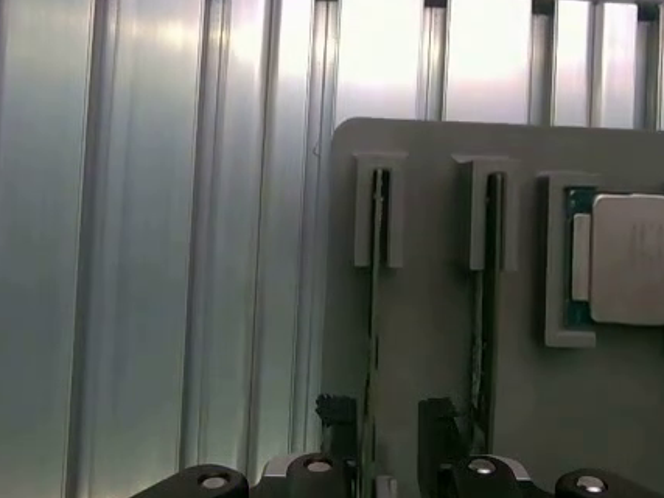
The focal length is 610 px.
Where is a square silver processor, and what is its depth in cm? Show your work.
Position in the image: (647, 257)
Edge pixels: (645, 324), (648, 195)
Size in the image = √((648 − 645)² + (324 − 195)²) = 129 px
Physical size ≈ 4.3 cm
Depth = focal length × physical size / size in the image = 610 × 4.3 / 129 = 20.3 cm
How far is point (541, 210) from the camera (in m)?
0.210
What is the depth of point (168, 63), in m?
0.221
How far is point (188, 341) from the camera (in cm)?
21.9
